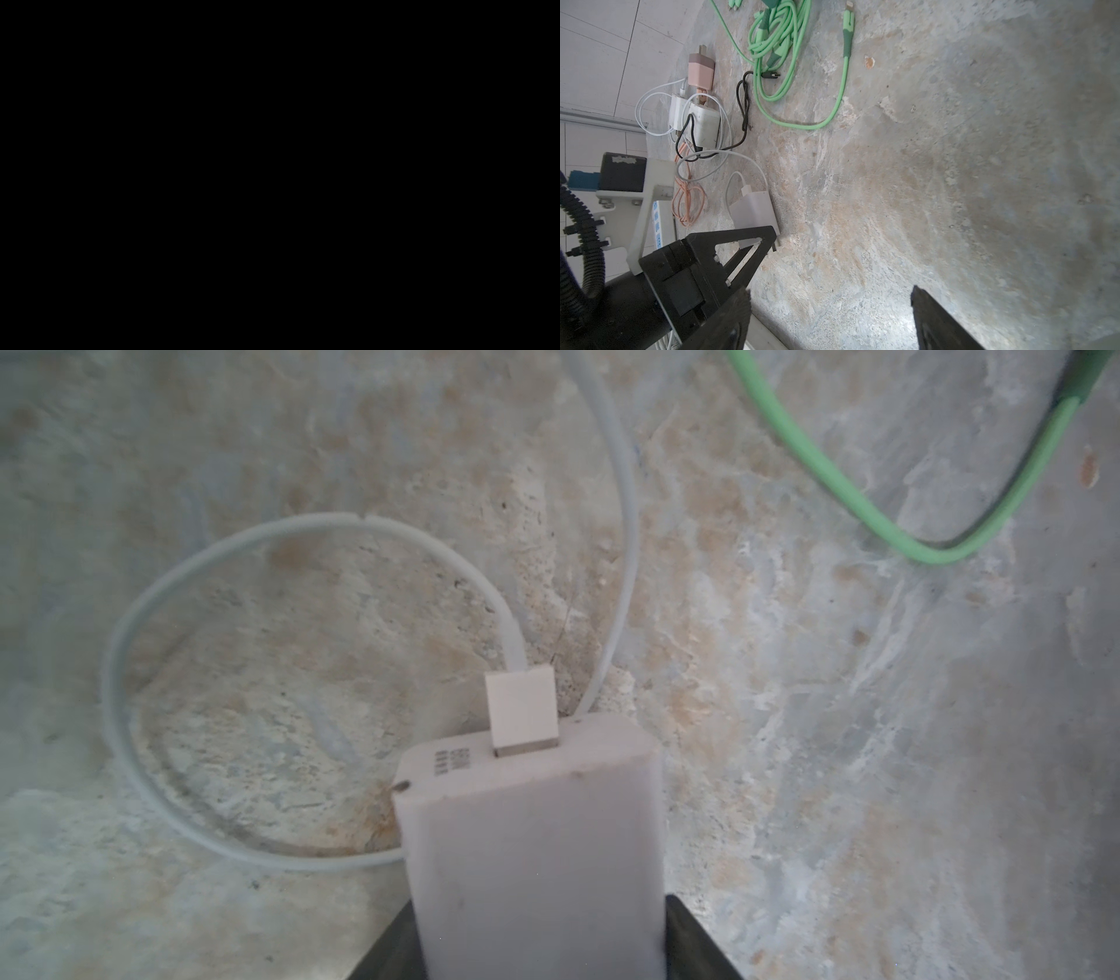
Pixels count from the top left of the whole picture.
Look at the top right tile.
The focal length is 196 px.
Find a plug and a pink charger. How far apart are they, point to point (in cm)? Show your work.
Plug: pixel (754, 209), depth ≈ 21.8 cm
Pink charger: pixel (700, 69), depth ≈ 31.5 cm
Difference in the image plane ≈ 23.6 cm
Depth difference = 31.5 - 21.8 = 9.7 cm
Distance = √(difference in the image plane² + depth difference²) = √(23.6² + 9.7²) = 25.5 cm
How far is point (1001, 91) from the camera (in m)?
0.110
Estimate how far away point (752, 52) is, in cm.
21.9
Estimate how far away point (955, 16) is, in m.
0.123
